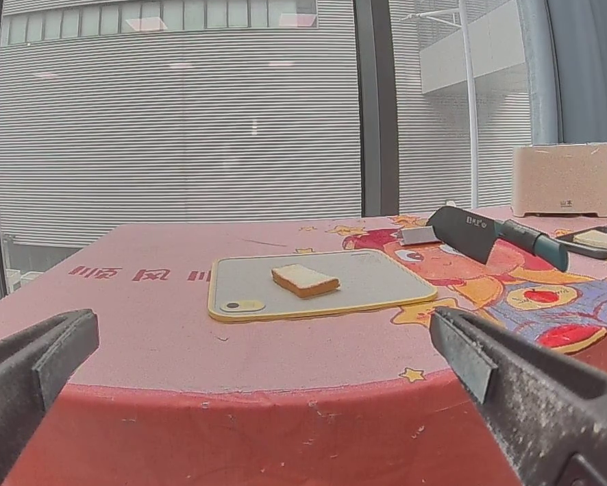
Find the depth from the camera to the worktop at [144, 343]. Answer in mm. 308 millimetres
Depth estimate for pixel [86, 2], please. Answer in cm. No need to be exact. 92 centimetres
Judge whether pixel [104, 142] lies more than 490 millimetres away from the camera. Yes
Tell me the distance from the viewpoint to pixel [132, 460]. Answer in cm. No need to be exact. 24 centimetres
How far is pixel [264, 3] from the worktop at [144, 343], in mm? 1149 millimetres
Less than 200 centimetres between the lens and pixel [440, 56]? Yes
